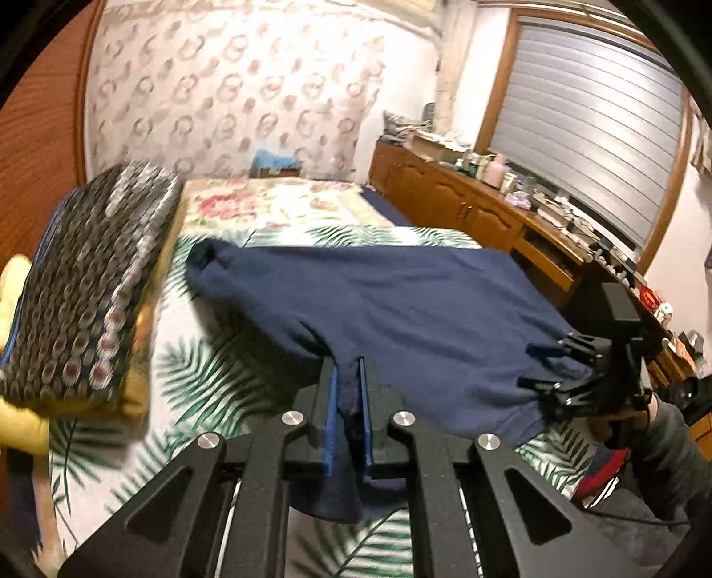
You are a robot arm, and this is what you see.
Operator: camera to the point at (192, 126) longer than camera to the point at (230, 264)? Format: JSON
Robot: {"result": true}
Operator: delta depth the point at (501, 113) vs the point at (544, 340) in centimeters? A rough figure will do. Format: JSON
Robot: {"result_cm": 113}
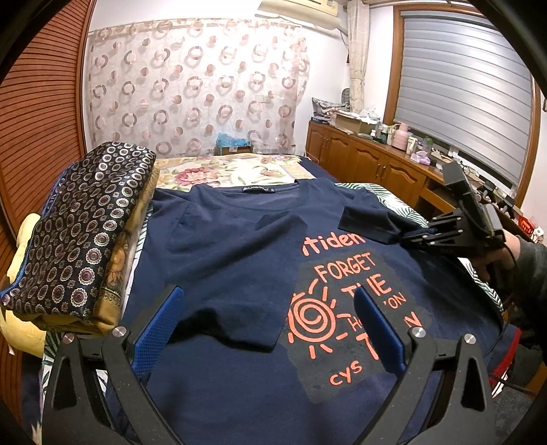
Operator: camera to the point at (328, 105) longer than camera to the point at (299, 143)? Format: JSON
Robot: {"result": false}
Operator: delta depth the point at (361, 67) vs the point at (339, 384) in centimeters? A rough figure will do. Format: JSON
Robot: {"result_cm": 140}
